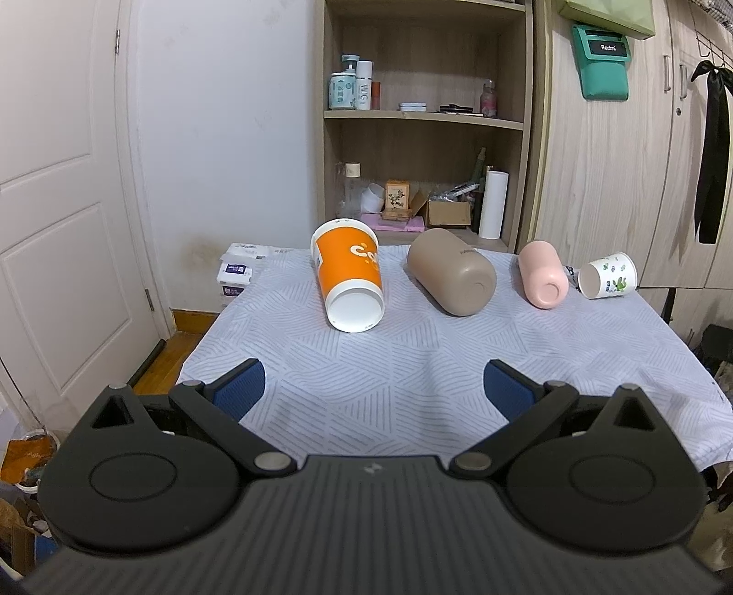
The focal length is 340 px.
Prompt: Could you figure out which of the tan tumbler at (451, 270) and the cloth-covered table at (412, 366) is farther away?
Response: tan tumbler

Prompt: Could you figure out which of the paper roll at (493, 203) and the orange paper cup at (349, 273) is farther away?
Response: paper roll

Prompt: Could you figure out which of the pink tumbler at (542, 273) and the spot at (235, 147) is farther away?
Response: spot at (235, 147)

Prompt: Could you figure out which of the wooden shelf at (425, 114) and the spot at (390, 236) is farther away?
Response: spot at (390, 236)

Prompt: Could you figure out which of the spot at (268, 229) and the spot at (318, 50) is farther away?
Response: spot at (268, 229)

